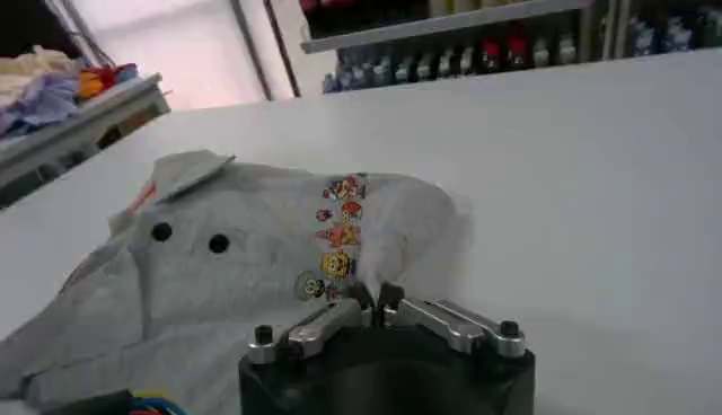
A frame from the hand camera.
1. What depth would a depth sensor at the camera report for the grey shirt located at (248,265) (millimetres)? Number only.
262
2. Check if the white tabletop located at (588,169) is closer to camera than pixel (495,318).
No
3. Of the two, pixel (627,343) and pixel (113,55), which is closest to the camera?
pixel (627,343)
4. Estimate how far the white tabletop located at (588,169) lies from the grey shirt located at (248,265) in the physical scene. Report lengths in millimetres. Number only.
262
5. Has pixel (560,58) got more than 2000 millimeters of space between it and the camera?
No
6. In terms of distance to the camera, which is greater: pixel (668,85) or pixel (35,27)?
pixel (35,27)
7. Guess how far pixel (248,69) is from the lens. Report lengths in millimetres. Number only.
2163
